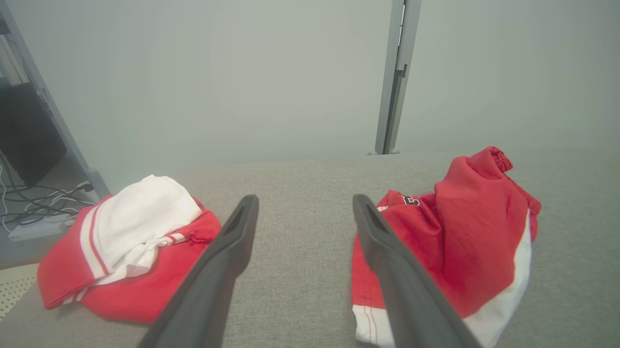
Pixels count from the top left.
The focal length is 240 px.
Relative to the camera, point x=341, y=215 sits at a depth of 31.9 centimetres.
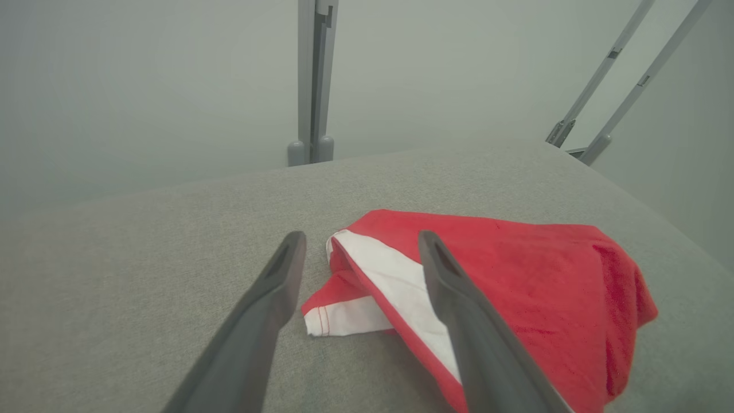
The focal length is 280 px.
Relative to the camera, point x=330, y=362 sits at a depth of 20.2 centimetres.
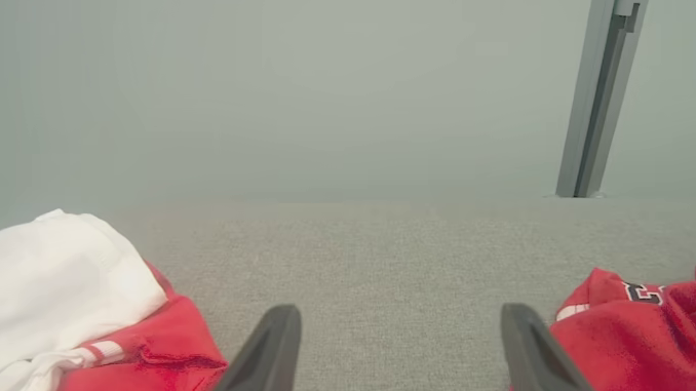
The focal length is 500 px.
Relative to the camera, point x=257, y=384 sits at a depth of 7.9 centimetres.
